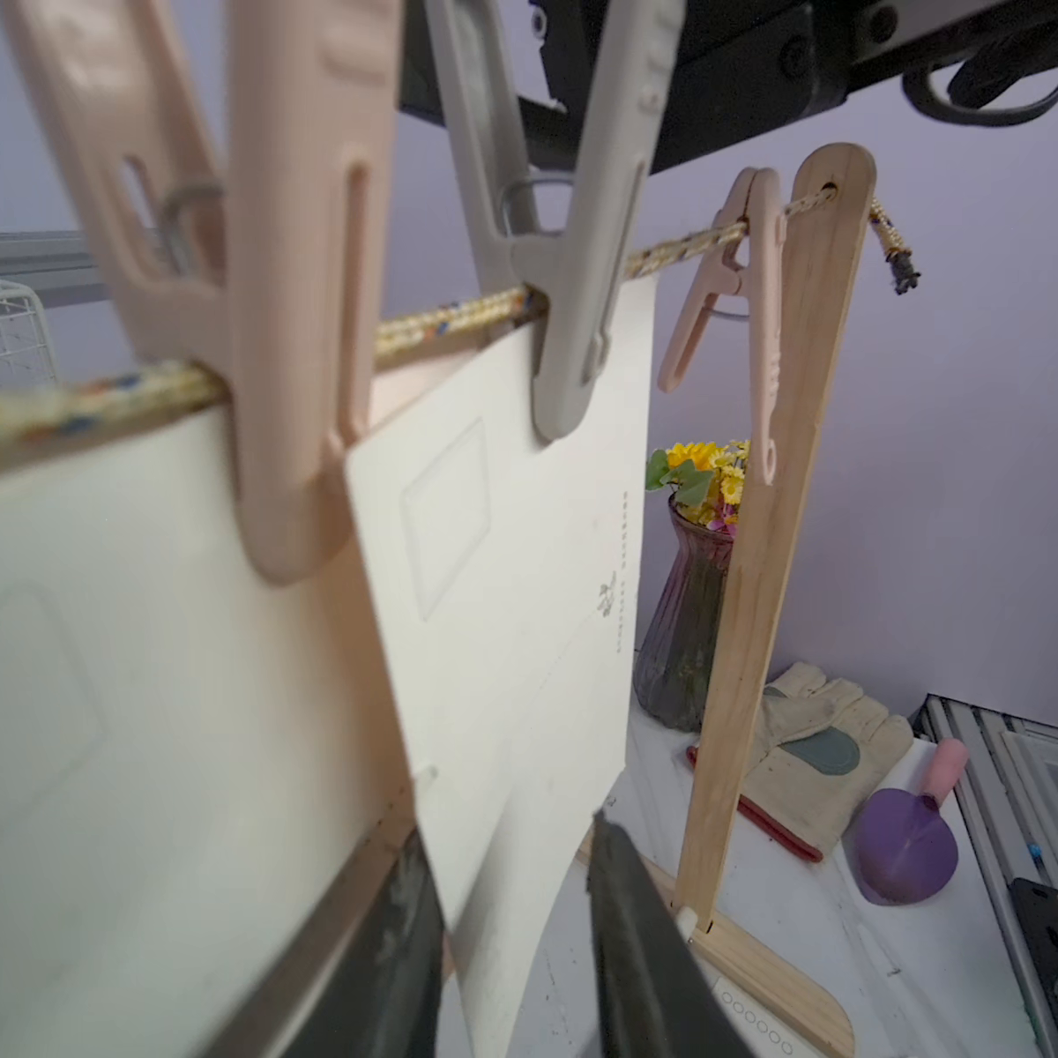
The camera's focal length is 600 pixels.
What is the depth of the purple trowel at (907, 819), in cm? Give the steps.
Actual size ≈ 7.2 cm
Edges: (859, 815), (947, 824)
Size in pixels = sqrt((947 - 859)^2 + (824 - 815)^2) = 88 px
Depth = focal length * actual size / size in pixels = 600 * 7.2 / 88 = 49.1 cm
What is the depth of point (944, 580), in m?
0.621
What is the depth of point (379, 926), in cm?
6.9
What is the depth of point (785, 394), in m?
0.259
